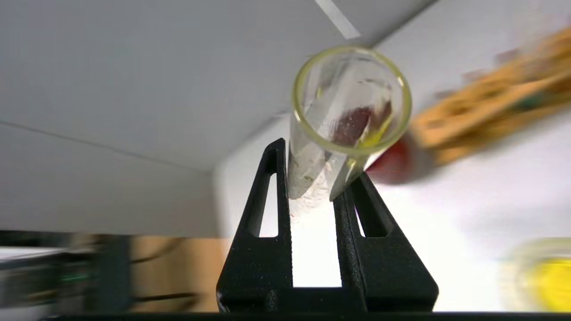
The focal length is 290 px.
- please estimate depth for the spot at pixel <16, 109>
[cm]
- 39.3 centimetres
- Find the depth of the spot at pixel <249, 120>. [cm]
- 54.4 centimetres
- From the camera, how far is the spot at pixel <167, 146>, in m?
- 0.545 metres
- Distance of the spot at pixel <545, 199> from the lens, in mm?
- 281 millimetres
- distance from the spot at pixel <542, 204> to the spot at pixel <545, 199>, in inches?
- 0.2 inches
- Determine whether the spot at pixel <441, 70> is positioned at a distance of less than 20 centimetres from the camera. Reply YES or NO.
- NO
